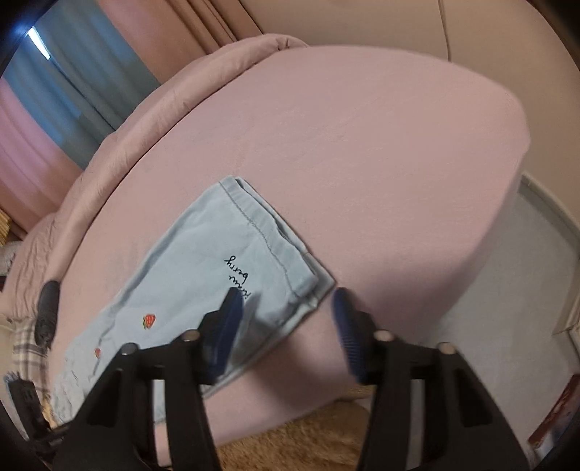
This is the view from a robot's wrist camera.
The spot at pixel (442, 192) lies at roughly 4.8 inches from the camera.
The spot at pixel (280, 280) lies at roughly 5.3 inches from the camera.
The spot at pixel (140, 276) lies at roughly 7.9 inches from the camera.
